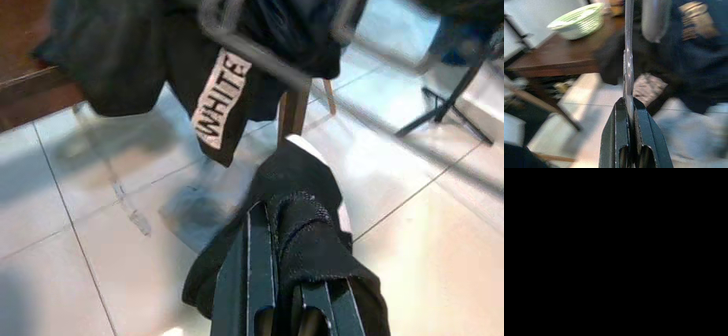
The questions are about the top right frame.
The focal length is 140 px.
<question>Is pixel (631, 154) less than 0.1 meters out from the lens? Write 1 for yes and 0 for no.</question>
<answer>1</answer>
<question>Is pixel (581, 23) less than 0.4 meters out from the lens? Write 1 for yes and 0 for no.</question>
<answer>0</answer>
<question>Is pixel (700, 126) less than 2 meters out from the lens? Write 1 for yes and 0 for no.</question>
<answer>1</answer>
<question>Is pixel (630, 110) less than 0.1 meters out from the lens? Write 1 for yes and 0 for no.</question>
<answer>1</answer>
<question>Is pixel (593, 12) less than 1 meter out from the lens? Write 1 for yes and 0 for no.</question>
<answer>1</answer>
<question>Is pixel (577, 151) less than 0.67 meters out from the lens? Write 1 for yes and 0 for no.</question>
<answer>0</answer>
